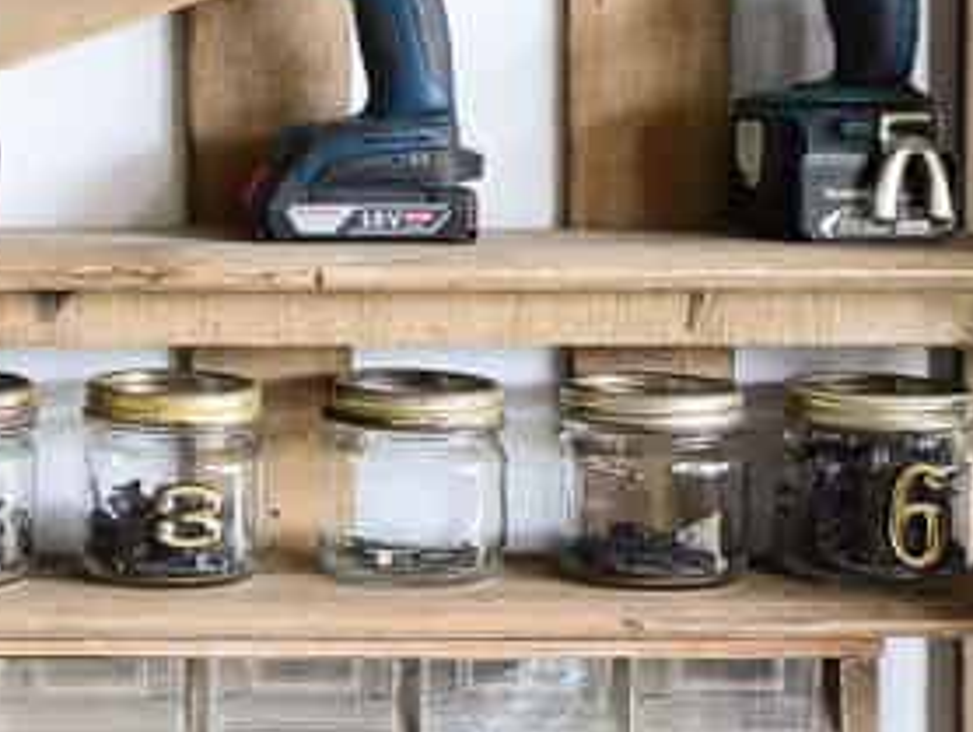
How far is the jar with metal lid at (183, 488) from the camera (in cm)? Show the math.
Endpoints: (169, 366), (169, 585)
Real span ≈ 16.1 cm
Span in pixels = 585 − 366 = 219 px
Focal length ≈ 2600 px
Distance from the camera = focal length × real span / span in pixels = 2600 × 16.1 / 219 = 191.1 cm
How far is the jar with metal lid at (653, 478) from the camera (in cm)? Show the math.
Endpoints: (655, 370), (655, 589)
Real span ≈ 16.4 cm
Span in pixels = 589 − 370 = 219 px
Distance from the camera = focal length × real span / span in pixels = 2600 × 16.4 / 219 = 194.7 cm
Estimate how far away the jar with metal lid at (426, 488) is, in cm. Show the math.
Endpoints: (414, 367), (414, 583)
Real span ≈ 16.1 cm
Span in pixels = 583 − 367 = 216 px
Distance from the camera = focal length × real span / span in pixels = 2600 × 16.1 / 216 = 193.8 cm
